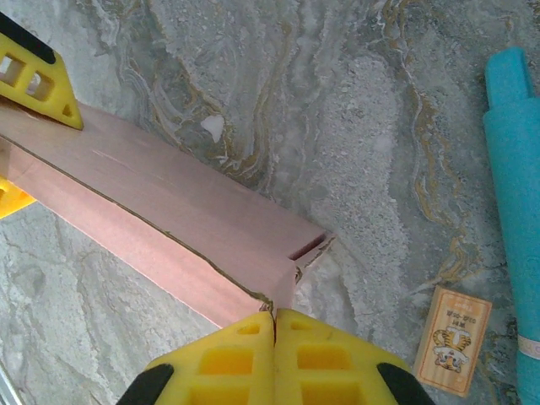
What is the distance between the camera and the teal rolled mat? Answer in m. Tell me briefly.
Around 0.18 metres.
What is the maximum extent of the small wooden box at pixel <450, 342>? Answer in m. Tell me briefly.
Roughly 0.06 metres at its longest.
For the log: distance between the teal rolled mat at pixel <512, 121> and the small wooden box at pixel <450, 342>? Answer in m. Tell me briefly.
~0.13 metres
